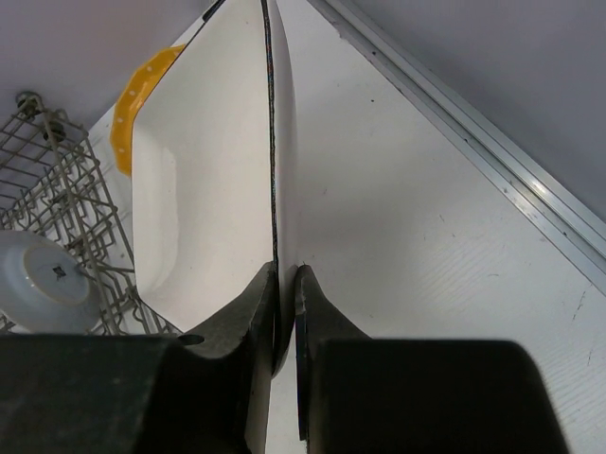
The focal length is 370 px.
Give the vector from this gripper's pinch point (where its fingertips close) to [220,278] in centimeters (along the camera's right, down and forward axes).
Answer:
(-3.6, 0.7, 4.1)

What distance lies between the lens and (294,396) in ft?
0.174

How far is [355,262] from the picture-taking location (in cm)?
36.8

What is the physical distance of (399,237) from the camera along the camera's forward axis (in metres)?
0.356

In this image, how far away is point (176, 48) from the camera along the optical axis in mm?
487

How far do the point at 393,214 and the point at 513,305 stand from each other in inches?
5.14

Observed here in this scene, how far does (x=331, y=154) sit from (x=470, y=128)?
0.455 ft

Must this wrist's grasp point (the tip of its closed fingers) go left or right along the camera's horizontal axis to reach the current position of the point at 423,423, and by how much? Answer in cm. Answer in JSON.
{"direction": "right", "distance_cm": 1.6}

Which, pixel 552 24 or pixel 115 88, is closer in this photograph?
pixel 552 24

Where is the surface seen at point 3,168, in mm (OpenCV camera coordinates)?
(-443, -94, 541)

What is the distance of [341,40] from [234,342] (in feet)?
1.407

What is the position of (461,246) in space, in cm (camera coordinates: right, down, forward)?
(14.3, 1.3, 33.3)

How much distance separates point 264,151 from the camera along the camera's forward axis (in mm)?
164

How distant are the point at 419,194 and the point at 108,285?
405mm

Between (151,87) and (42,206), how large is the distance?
0.259 m

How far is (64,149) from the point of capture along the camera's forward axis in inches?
22.16

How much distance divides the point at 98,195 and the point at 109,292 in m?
0.144

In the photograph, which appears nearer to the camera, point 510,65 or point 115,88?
point 510,65

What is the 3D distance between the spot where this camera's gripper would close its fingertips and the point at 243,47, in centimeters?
9.9

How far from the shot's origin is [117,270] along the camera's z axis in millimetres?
470

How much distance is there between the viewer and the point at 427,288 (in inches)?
13.30

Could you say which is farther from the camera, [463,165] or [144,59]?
[144,59]

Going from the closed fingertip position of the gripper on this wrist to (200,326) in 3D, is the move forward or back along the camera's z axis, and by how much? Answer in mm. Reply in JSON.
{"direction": "back", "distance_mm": 66}

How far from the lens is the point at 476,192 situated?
33.7cm

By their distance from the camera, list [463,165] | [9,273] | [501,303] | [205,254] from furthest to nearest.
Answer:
[9,273] → [463,165] → [501,303] → [205,254]

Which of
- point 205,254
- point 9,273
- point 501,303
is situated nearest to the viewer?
point 205,254

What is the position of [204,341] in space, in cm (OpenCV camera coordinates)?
(-1.9, 2.1, 7.2)
